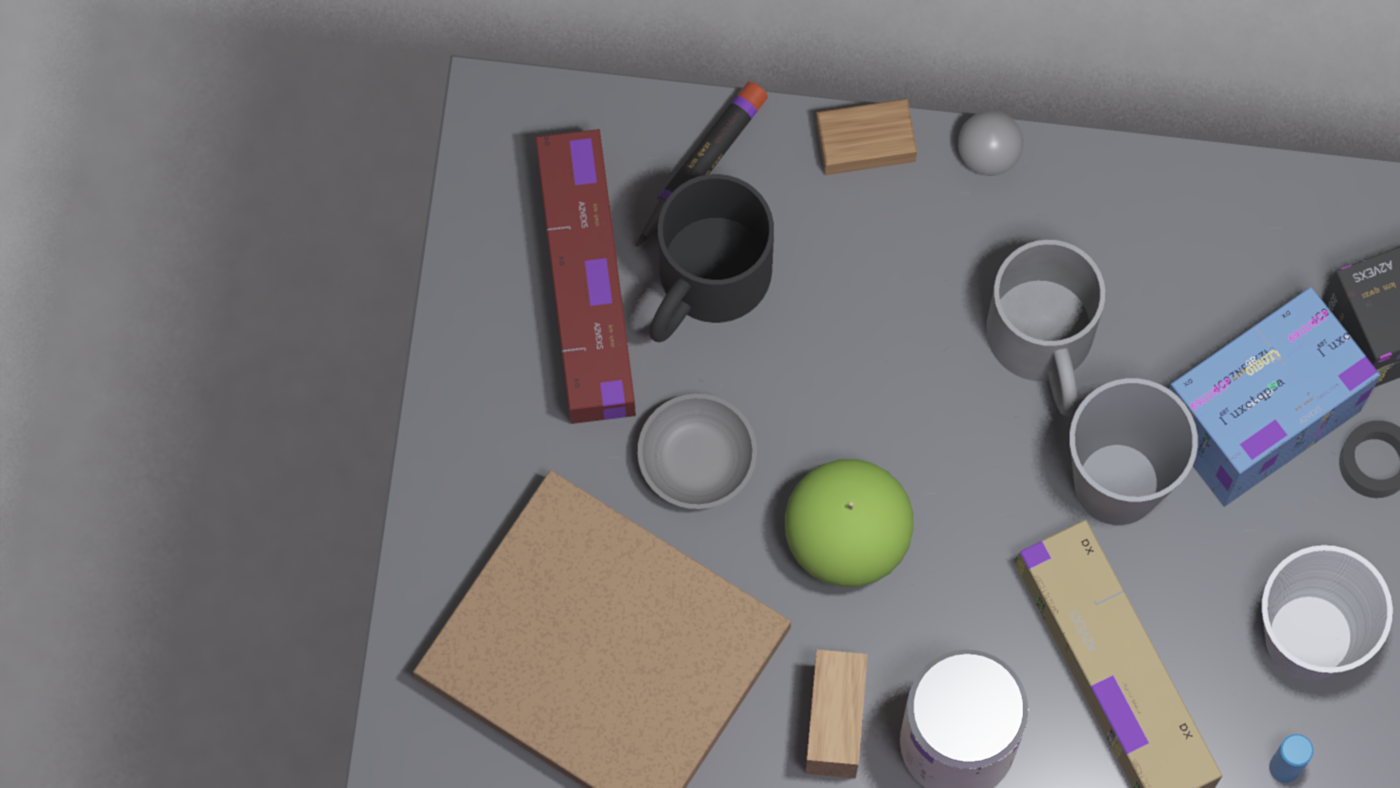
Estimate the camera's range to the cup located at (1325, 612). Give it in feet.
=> The depth of the cup located at (1325, 612) is 8.8 feet.
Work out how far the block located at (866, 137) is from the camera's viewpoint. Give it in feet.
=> The distance between the lens and the block located at (866, 137) is 9.0 feet.
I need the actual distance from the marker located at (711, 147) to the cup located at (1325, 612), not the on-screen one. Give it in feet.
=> distance from the marker located at (711, 147) to the cup located at (1325, 612) is roughly 1.6 feet
